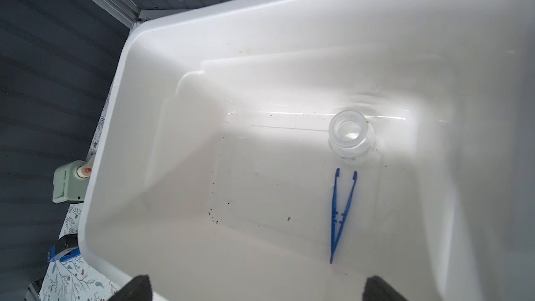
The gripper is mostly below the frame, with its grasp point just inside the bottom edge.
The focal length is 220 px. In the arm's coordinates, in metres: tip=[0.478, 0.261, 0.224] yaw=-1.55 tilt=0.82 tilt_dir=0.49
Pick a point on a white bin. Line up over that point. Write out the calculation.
White bin: at (438, 51)
Spot straight below the gripper: (328, 244)
Offset right in the image ≈ 0.107 m
Offset up in the image ≈ 0.138 m
Image right, in the arm's axes = (cos(yaw), sin(yaw)) = (cos(-1.55), sin(-1.55)) = (0.021, -1.000)
Image up, in the arm's axes = (-sin(yaw), cos(yaw)) = (1.000, 0.021)
Move = offset right × image right + offset up × image up = 0.107 × (0.021, -1.000) + 0.138 × (1.000, 0.021) = (0.140, -0.104) m
New position = tip + move = (0.478, 0.261) + (0.140, -0.104) = (0.618, 0.157) m
Length of the move = √(0.140² + (-0.104)²) = 0.174 m
Lined up to begin with (within 0.02 m)? 0.174 ≥ 0.02, so no
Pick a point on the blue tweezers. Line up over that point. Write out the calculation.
Blue tweezers: at (333, 240)
Spot straight below the gripper: (328, 244)
Offset right in the image ≈ 0.007 m
Offset up in the image ≈ 0.004 m
Image right, in the arm's axes = (cos(yaw), sin(yaw)) = (cos(-1.55), sin(-1.55)) = (0.021, -1.000)
Image up, in the arm's axes = (-sin(yaw), cos(yaw)) = (1.000, 0.021)
Move = offset right × image right + offset up × image up = 0.007 × (0.021, -1.000) + 0.004 × (1.000, 0.021) = (0.004, -0.007) m
New position = tip + move = (0.478, 0.261) + (0.004, -0.007) = (0.482, 0.254) m
Length of the move = √(0.004² + (-0.007)²) = 0.008 m
Lined up to begin with (within 0.02 m)? 0.008 < 0.02, so yes
